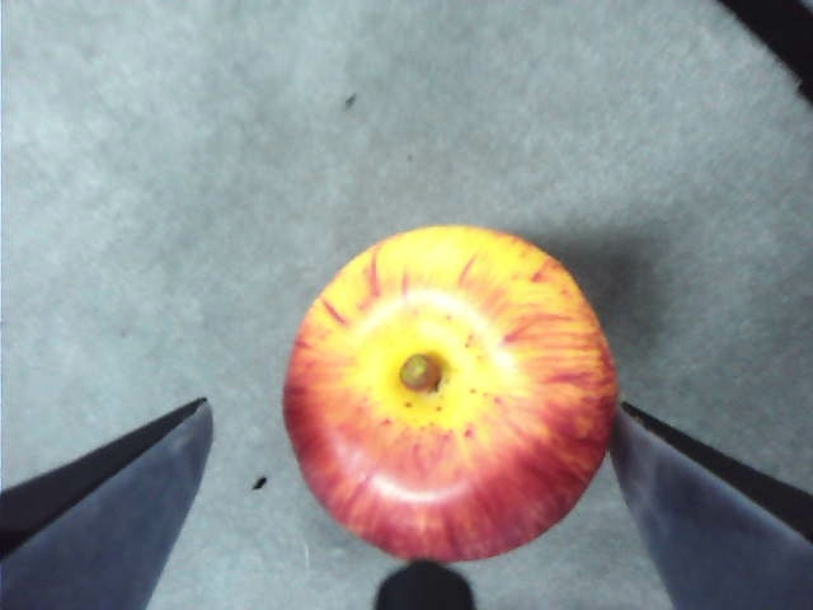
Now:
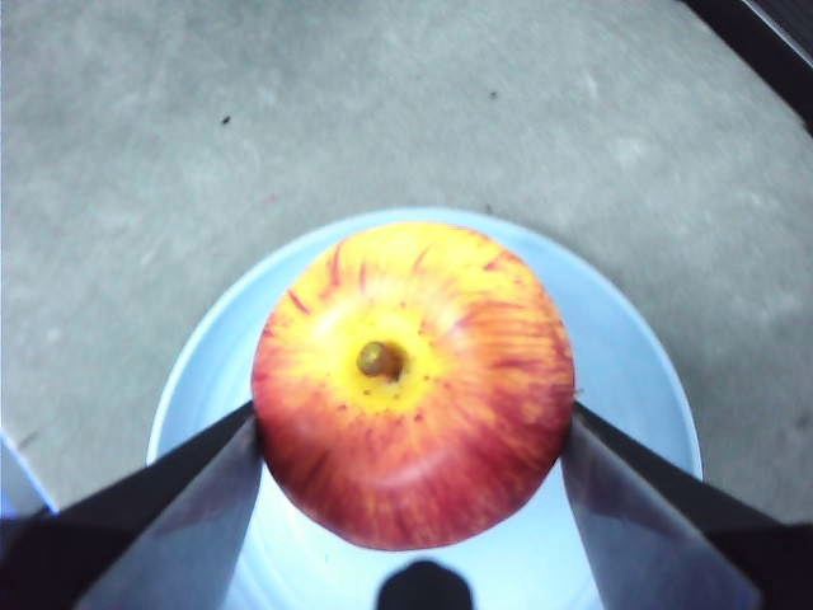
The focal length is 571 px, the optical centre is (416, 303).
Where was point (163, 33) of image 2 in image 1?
[170, 340]
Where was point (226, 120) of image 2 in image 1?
[262, 483]
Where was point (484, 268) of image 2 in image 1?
moved
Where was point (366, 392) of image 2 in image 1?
moved
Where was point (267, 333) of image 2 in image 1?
moved
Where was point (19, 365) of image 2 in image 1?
out of view
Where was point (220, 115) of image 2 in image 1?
[253, 476]
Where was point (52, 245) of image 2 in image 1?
out of view
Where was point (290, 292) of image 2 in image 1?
moved
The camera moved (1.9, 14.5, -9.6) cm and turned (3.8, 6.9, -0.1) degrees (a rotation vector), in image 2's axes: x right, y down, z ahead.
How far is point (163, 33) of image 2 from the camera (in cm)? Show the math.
Match in image 1: (170, 340)
Lens distortion: small
Corrected for the turn = (170, 340) rotated by (-3.8, -6.9, 0.1) degrees = (81, 381)
Parallax in y = 381 - 33 = 348 px
Pixels from centre = 381 - 303 = 78 px
Depth = (focal length * move down - pixels from centre * move ahead) / parallax = (571 * 14.5 - 78 * (-9.6)) / 348 = (8279.5 - (-748.8)) / 348 = 9028.3 / 348 = 25.9 cm
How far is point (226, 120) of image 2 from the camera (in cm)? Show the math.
Match in image 1: (262, 483)
Lens distortion: small
Corrected for the turn = (262, 483) rotated by (-3.8, -6.9, 0.1) degrees = (180, 534)
Parallax in y = 534 - 120 = 414 px
Pixels from centre = 534 - 303 = 231 px
Depth = (focal length * move down - pixels from centre * move ahead) / parallax = (571 * 14.5 - 231 * (-9.6)) / 414 = (8279.5 - (-2217.6)) / 414 = 10497.1 / 414 = 25.4 cm
